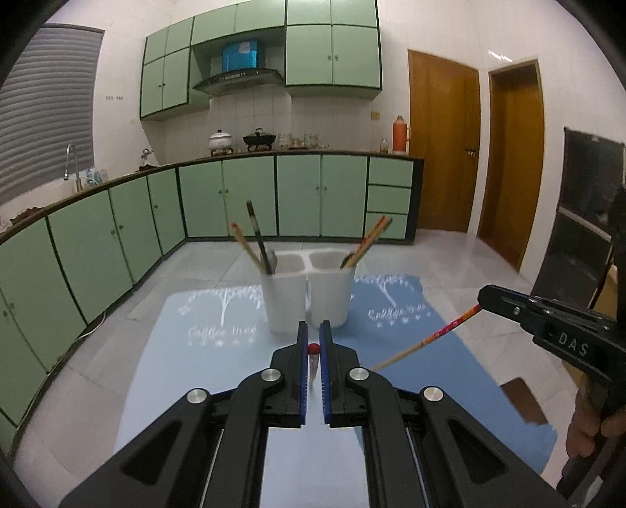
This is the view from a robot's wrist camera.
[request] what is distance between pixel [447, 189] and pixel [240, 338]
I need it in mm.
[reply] Roughly 2684 mm.
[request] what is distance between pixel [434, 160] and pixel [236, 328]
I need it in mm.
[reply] Roughly 2572 mm.
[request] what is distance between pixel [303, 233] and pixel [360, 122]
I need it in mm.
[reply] Roughly 1260 mm.
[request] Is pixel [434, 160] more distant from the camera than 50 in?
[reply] yes
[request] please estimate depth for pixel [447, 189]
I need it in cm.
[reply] I'd estimate 228.8 cm.
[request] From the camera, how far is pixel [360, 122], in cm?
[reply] Depth: 203.4 cm.
